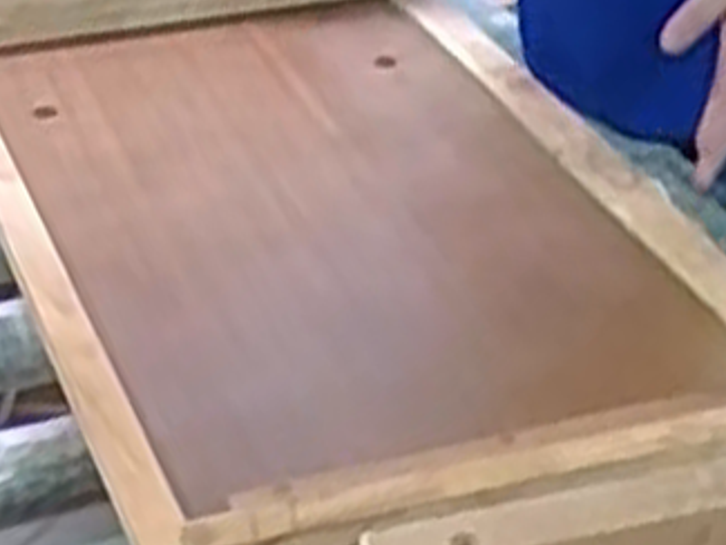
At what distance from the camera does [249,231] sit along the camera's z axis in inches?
50.18

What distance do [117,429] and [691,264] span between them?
17.47 inches

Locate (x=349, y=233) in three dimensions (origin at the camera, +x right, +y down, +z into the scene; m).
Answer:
(-0.010, -0.028, 1.266)

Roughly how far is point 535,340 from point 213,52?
47.3 centimetres

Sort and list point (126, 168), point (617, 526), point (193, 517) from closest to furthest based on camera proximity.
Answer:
point (617, 526) < point (193, 517) < point (126, 168)

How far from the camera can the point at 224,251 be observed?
126.5 cm

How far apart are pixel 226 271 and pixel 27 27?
0.382 metres

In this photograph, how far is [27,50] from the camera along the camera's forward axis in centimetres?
149.3

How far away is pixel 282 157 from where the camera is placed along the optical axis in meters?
1.327

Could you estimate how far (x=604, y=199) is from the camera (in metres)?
1.303

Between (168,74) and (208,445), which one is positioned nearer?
(208,445)

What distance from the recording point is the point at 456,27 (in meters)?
1.546

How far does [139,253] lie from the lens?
49.56 inches

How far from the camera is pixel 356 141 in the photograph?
1370 millimetres

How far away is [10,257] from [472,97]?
40.8 centimetres

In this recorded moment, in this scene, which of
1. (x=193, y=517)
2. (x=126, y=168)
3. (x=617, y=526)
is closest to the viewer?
(x=617, y=526)

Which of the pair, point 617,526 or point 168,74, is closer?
point 617,526

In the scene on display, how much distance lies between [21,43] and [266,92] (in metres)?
0.224

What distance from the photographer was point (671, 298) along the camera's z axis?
1.173 metres

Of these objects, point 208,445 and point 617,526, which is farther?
point 208,445

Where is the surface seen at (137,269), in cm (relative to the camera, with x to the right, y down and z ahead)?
(-16.0, -0.2, 123.5)

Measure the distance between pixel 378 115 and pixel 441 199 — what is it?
155 millimetres

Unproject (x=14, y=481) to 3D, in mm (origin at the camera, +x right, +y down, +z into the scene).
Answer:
(-213, 127, 1050)
